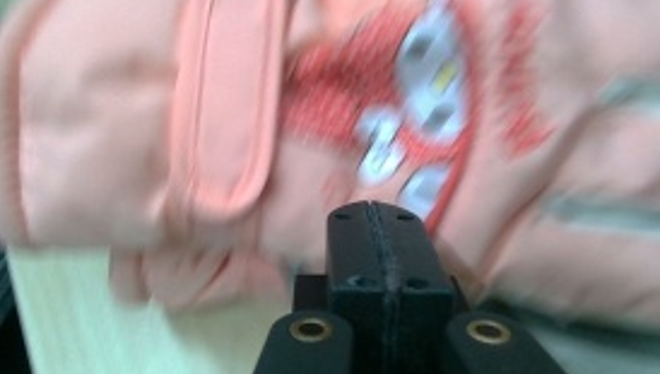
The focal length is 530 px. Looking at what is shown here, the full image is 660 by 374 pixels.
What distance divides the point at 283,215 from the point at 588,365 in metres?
0.086

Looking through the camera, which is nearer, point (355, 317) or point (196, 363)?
point (355, 317)

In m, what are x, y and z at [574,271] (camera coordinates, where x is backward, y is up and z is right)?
(-0.110, -0.018, 0.051)

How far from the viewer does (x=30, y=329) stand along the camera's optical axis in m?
0.195

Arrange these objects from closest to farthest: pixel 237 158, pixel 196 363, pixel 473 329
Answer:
1. pixel 473 329
2. pixel 237 158
3. pixel 196 363

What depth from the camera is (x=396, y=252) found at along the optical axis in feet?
0.284

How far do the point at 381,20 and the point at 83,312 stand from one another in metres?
0.153

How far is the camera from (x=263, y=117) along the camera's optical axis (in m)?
0.128

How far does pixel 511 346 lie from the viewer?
0.068 metres

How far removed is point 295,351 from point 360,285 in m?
0.015

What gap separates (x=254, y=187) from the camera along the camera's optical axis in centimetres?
12.0

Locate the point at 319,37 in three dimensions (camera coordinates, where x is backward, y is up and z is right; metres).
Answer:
(-0.133, 0.038, -0.003)

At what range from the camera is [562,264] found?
111mm

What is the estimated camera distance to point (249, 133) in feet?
0.415

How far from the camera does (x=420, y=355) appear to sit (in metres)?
0.077

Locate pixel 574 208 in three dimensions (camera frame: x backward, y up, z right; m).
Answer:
(-0.112, -0.005, 0.052)

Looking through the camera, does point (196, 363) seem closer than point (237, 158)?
No

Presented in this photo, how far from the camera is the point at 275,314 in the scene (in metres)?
0.179

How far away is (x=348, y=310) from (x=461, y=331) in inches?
0.64

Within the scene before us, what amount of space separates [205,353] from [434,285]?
0.401 ft

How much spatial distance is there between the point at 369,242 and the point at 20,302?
0.580 ft

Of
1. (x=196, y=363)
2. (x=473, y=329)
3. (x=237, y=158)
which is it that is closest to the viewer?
(x=473, y=329)

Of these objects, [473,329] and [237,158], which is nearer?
[473,329]
